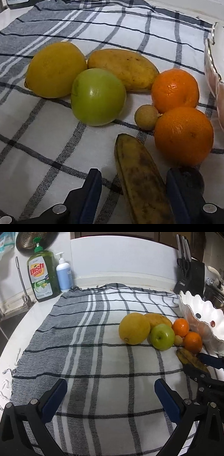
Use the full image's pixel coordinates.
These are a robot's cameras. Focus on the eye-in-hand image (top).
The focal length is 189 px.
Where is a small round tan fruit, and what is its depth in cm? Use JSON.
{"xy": [146, 117], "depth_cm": 16.0}
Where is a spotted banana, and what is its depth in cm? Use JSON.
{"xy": [146, 197], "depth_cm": 10.9}
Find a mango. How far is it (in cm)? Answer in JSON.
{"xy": [123, 69], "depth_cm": 17.3}
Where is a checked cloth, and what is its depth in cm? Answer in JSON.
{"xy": [15, 133], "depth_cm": 15.6}
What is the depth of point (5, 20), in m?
0.322
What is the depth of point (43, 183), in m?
0.132
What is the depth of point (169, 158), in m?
0.136
